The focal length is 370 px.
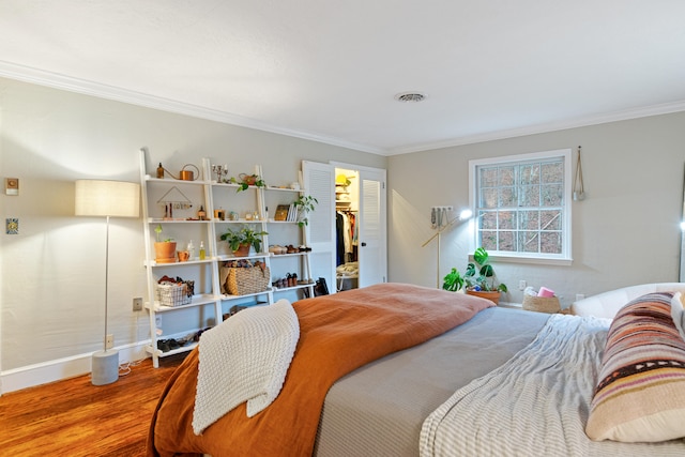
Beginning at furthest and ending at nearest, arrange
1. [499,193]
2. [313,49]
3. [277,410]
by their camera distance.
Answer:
[499,193], [313,49], [277,410]

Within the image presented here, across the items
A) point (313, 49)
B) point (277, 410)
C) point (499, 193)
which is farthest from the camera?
point (499, 193)

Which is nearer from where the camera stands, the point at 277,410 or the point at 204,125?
the point at 277,410

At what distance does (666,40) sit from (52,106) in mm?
4384

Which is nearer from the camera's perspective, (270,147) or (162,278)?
(162,278)

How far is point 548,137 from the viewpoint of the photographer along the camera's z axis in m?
4.39

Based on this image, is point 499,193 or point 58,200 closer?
point 58,200

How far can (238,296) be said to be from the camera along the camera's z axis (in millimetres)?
3762

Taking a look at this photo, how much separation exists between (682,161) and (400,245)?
3350mm

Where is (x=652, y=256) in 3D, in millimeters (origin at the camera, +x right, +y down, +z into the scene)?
(3146, 283, 3793)

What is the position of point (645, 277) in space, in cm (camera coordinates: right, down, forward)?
(311, 50, 383)

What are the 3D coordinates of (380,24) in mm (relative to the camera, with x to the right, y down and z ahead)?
(222, -1192, 2178)

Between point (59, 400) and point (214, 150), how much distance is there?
248 centimetres

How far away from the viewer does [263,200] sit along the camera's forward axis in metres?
4.24

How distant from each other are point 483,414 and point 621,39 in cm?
253

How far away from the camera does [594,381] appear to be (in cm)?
134

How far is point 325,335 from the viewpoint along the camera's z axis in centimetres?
171

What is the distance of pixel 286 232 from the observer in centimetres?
455

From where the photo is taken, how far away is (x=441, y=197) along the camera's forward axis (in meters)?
5.28

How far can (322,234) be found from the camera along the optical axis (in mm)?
4957

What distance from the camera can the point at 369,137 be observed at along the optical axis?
4992mm

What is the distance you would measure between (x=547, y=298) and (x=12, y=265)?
4.78 m

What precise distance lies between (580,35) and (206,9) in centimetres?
223
